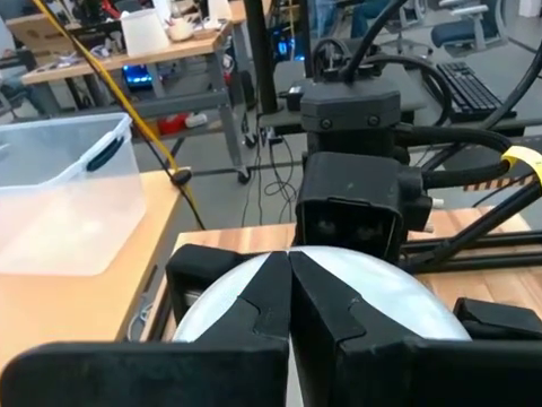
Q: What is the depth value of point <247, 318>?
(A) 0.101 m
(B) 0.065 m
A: (B)
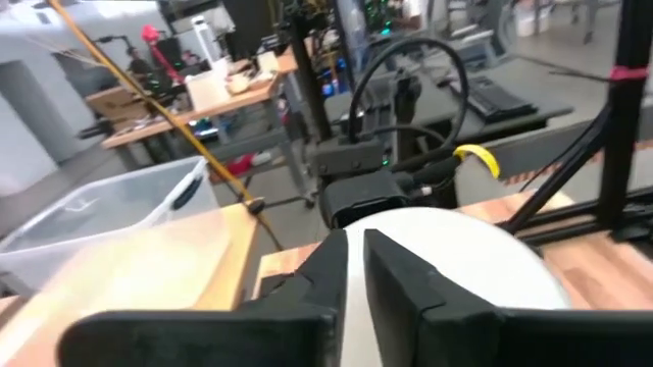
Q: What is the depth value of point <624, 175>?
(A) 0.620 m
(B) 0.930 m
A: (A)
